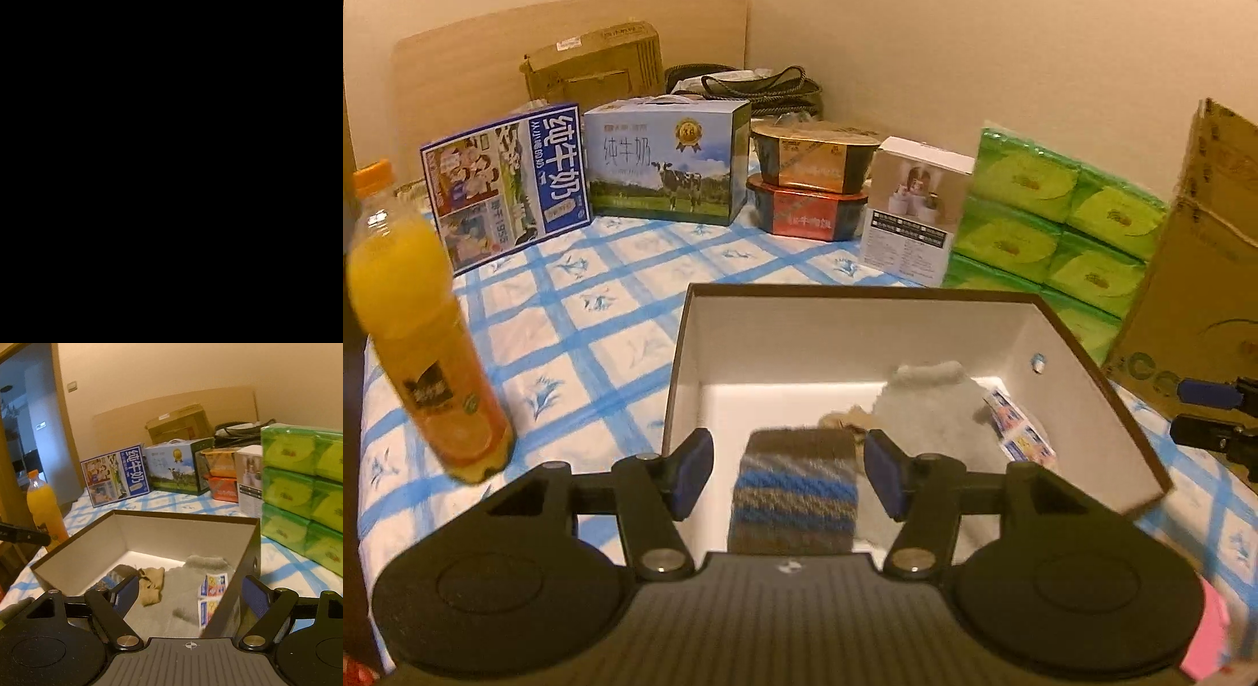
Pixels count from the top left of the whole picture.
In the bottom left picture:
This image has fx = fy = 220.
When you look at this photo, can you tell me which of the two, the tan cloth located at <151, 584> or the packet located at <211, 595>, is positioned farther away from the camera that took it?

the tan cloth

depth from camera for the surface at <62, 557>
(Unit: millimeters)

around 392 mm

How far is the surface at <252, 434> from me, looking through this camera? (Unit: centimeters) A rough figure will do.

around 126 cm

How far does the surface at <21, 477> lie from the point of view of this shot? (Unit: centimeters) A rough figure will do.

around 273 cm

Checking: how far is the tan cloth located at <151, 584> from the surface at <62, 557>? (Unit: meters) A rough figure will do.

around 0.19 m

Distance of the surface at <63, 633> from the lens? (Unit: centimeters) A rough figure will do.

around 6 cm

